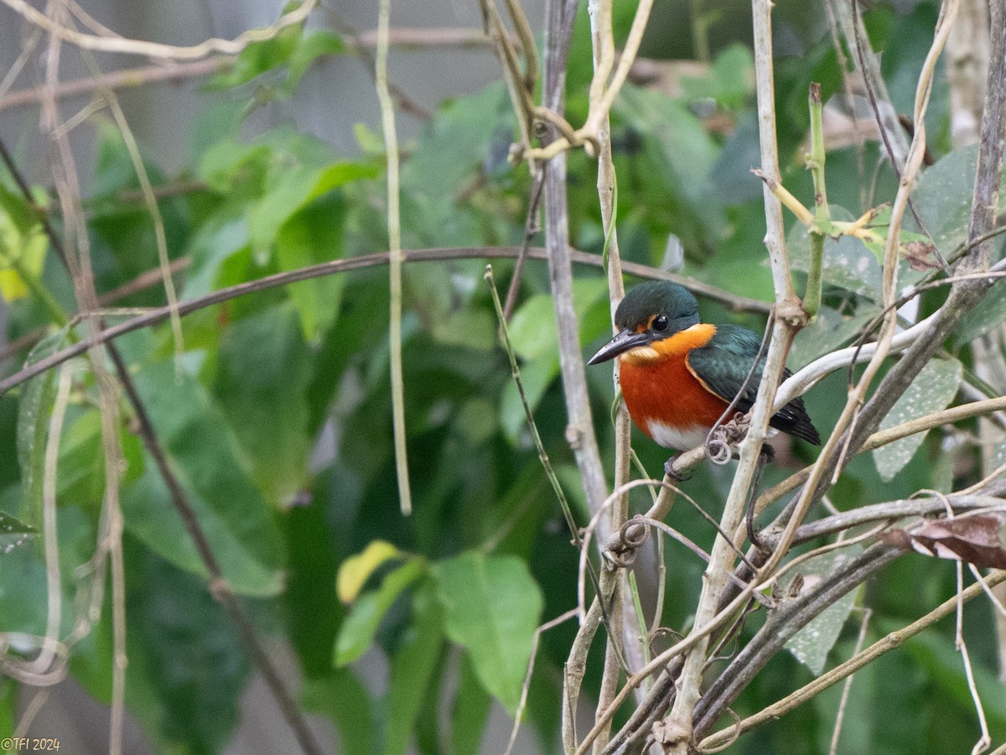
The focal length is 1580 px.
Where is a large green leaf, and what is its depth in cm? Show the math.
Location: (202, 488)
Endpoints: (146, 367), (248, 593)
Size in pixels = √((248 - 146)² + (593 - 367)²) = 248 px
Real size ≈ 10.9 cm
Distance from the camera = focal length · real size / size in pixels = 1580 · 10.9 / 248 = 69.4 cm
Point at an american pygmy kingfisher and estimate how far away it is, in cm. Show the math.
Location: (686, 367)
Endpoints: (615, 319), (819, 444)
Size in pixels = √((819 - 615)² + (444 - 319)²) = 239 px
Real size ≈ 9.9 cm
Distance from the camera = focal length · real size / size in pixels = 1580 · 9.9 / 239 = 65.4 cm
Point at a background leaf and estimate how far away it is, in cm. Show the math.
Location: (492, 617)
Endpoints: (472, 553), (516, 705)
Size in pixels = √((516 - 472)² + (705 - 553)²) = 158 px
Real size ≈ 6.7 cm
Distance from the camera = focal length · real size / size in pixels = 1580 · 6.7 / 158 = 67.0 cm
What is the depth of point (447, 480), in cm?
80.5
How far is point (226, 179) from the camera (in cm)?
82.1
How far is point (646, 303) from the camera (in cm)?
63.8
